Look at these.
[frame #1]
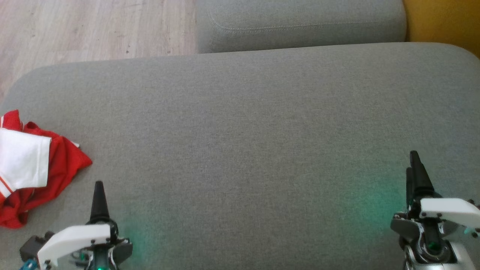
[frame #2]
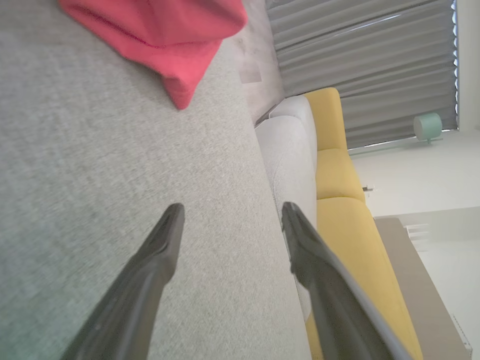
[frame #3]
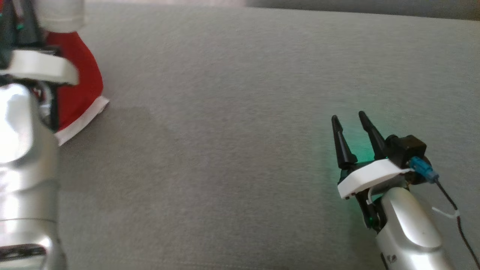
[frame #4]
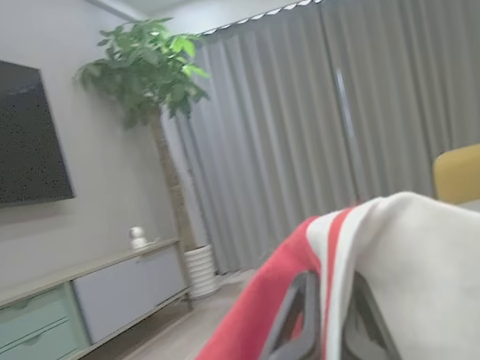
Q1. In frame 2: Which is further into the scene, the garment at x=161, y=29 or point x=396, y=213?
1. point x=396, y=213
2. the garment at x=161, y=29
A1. 1

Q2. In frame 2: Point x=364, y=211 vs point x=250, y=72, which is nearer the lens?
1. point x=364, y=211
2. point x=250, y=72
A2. 1

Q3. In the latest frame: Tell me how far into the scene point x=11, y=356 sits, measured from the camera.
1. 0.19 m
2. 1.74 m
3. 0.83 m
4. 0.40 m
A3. 2

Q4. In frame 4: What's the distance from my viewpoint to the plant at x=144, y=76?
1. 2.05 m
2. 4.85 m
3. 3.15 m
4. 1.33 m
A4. 3

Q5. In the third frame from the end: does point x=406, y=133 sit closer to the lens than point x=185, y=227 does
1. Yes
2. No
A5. 2

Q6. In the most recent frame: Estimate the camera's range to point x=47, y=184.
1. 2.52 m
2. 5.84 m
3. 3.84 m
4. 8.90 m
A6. 1

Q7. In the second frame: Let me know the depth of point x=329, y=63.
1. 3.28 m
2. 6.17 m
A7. 1

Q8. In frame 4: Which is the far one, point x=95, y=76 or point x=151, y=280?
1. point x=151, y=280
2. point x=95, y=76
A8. 2

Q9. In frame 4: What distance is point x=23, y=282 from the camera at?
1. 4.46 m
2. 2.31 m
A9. 2

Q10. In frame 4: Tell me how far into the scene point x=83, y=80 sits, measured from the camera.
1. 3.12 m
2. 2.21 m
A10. 1

